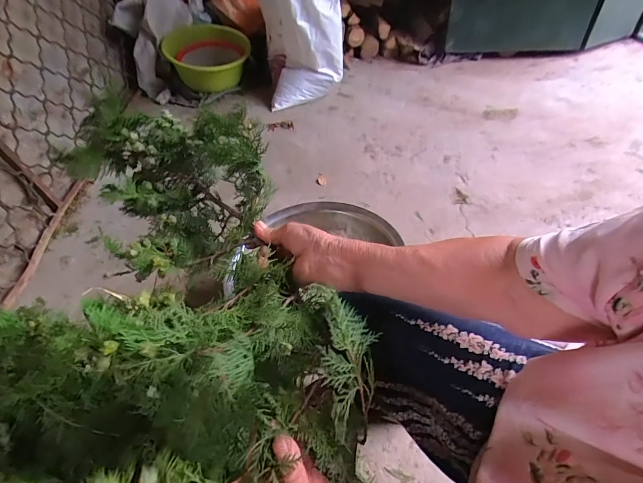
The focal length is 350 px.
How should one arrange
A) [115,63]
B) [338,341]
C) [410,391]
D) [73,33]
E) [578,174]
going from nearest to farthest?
1. [338,341]
2. [410,391]
3. [578,174]
4. [73,33]
5. [115,63]

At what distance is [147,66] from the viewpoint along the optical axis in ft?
5.671

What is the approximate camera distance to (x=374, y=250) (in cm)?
38.4

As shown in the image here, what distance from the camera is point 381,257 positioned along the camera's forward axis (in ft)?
1.236

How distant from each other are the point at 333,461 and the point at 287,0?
1607 millimetres

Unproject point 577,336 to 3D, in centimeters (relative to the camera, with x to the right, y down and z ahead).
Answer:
(22.6, 8.3, 31.0)

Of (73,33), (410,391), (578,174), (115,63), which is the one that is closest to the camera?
(410,391)

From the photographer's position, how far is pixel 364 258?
0.385m

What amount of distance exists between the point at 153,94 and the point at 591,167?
1.953 metres

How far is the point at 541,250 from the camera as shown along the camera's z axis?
30.2cm

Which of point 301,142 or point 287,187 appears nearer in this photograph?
point 287,187

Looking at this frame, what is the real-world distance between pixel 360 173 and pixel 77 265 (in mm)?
999

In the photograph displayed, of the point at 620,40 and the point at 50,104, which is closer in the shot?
the point at 50,104

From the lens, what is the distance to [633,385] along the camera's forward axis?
22.5 cm

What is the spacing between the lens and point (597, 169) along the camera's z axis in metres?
1.232

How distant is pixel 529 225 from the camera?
1067mm

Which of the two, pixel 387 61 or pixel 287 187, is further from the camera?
pixel 387 61

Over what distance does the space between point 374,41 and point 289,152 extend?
1.141 metres

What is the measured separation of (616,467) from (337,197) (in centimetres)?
107.1

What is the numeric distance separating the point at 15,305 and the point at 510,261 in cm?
125.7

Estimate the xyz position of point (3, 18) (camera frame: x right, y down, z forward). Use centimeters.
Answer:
(-105.1, -73.5, 116.3)

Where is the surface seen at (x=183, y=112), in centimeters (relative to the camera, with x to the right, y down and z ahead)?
(-72.9, -68.4, 186.2)

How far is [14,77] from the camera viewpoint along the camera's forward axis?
1.228m
